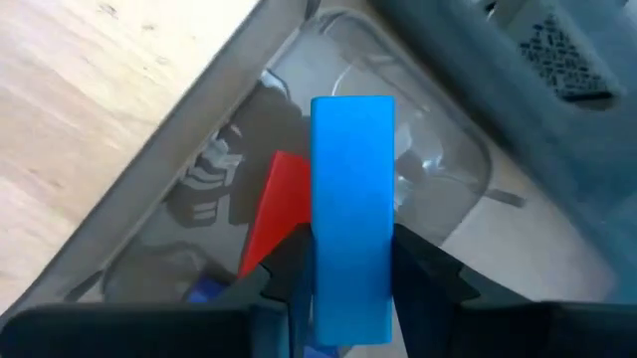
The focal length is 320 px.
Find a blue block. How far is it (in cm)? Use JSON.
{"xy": [352, 119], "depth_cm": 8.8}
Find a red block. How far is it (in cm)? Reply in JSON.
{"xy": [284, 212], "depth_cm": 12.0}
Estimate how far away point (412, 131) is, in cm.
15.2
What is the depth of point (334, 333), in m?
0.092
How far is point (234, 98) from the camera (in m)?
0.138
